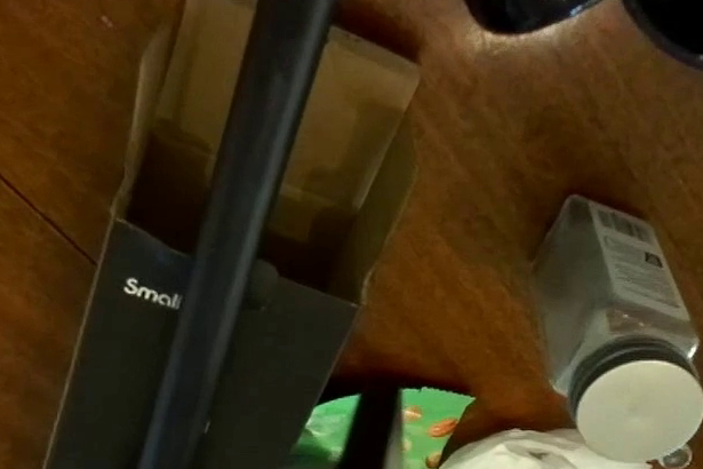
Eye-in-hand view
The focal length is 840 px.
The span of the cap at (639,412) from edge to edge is 4.2 centimetres.
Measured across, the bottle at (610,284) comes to 5.3 centimetres.
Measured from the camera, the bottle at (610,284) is 28.9 centimetres away.
